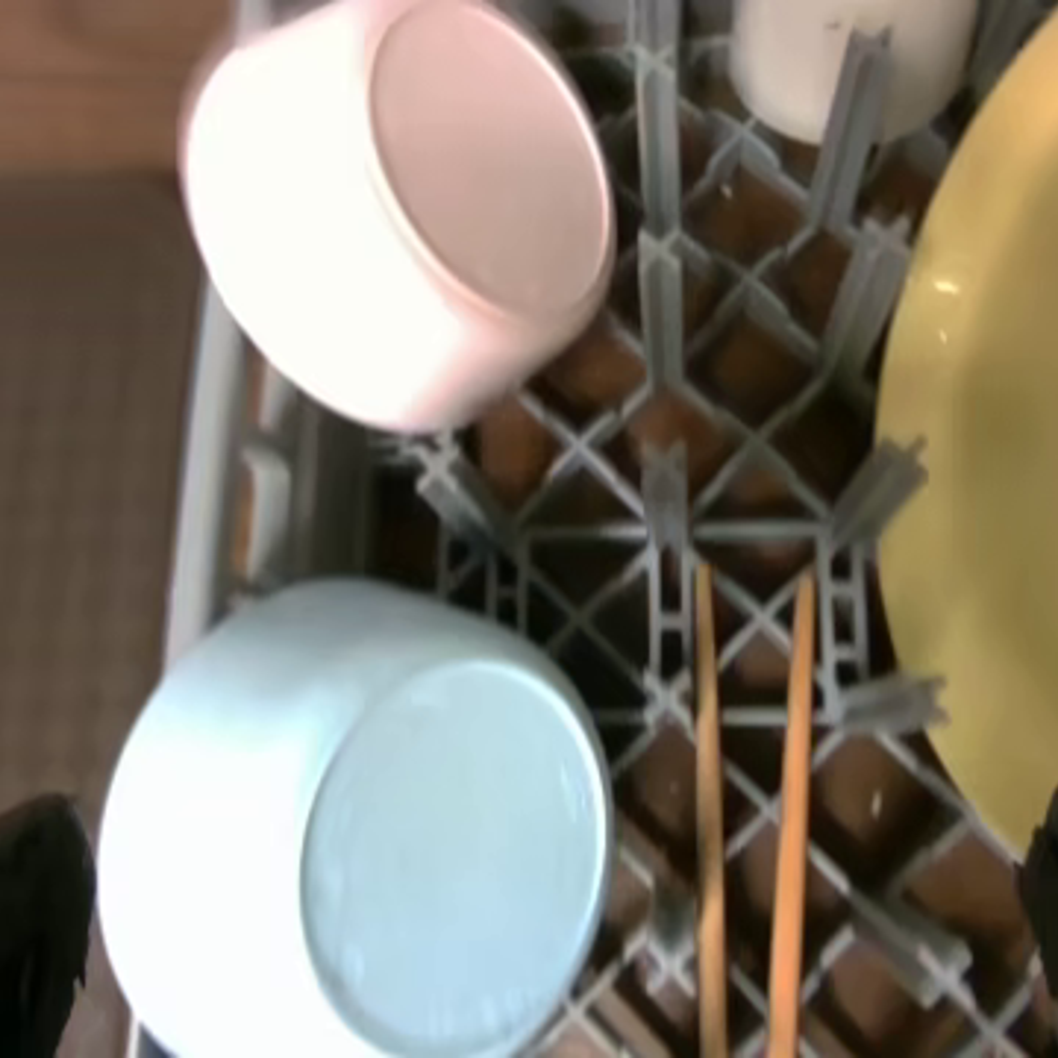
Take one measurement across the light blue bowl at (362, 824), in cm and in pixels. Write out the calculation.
True span: about 11.1 cm
Opposite edges: (104, 819), (606, 819)
Span in pixels = 606 - 104 = 502 px
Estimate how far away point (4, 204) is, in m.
0.368
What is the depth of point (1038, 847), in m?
0.095
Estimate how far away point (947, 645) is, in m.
0.257
